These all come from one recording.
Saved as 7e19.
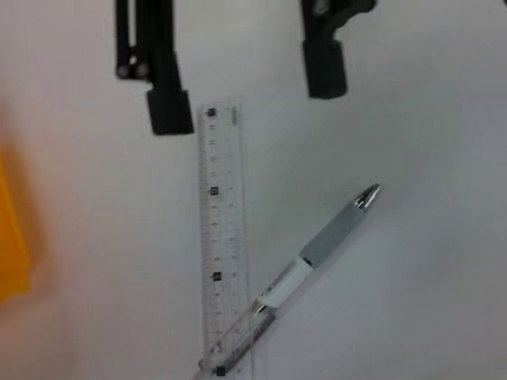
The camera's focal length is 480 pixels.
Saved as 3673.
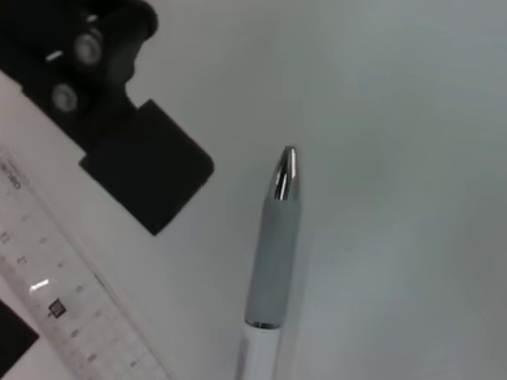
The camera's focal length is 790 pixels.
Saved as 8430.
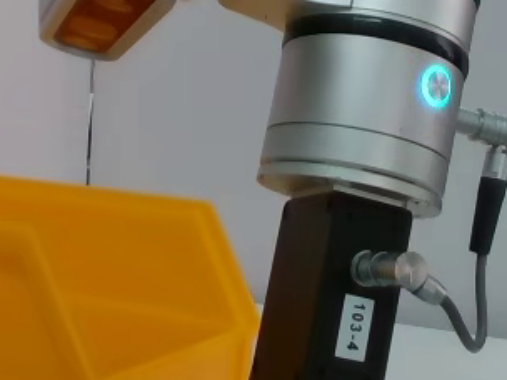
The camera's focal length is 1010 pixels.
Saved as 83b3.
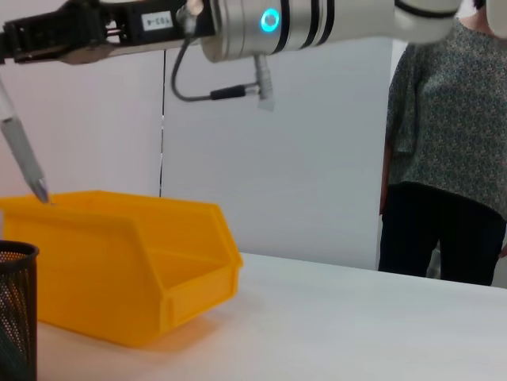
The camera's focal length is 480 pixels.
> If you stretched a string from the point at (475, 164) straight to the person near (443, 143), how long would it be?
9.3 centimeters or so.
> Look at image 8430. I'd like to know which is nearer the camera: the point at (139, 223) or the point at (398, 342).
Closer: the point at (139, 223)
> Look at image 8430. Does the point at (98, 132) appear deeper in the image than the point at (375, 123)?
Yes.
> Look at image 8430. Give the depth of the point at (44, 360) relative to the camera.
Maybe 41.3 centimeters.
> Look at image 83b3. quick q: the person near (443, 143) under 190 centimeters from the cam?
Yes.
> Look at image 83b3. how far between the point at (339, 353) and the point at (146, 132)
54.7 centimeters
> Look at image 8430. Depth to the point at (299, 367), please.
Approximately 28.5 centimeters.
